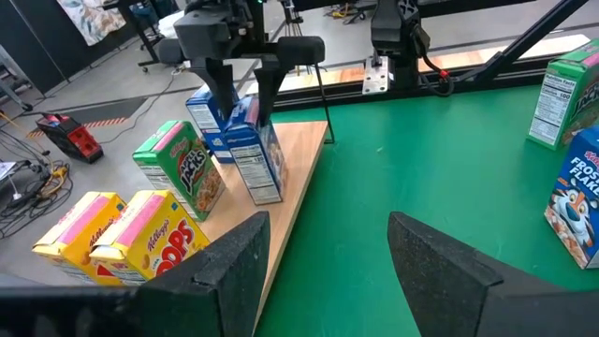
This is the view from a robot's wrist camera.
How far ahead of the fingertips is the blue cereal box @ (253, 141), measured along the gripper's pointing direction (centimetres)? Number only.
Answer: 23.7
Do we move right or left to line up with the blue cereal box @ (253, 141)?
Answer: left
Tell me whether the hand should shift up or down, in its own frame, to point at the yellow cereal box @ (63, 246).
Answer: down
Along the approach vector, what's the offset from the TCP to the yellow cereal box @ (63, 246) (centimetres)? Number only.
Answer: 12.4
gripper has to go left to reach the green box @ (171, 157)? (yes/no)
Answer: Yes
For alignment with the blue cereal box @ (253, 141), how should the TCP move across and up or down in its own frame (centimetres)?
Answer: left: 6.6, down: 3.0
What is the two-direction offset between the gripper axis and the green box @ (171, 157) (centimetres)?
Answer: left: 16.9, down: 5.4
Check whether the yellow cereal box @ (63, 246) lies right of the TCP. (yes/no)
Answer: No
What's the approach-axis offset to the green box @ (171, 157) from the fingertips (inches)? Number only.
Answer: 9.9
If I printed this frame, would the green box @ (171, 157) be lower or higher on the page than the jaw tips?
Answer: Higher
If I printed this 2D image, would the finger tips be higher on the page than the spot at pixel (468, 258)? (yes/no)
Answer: Yes
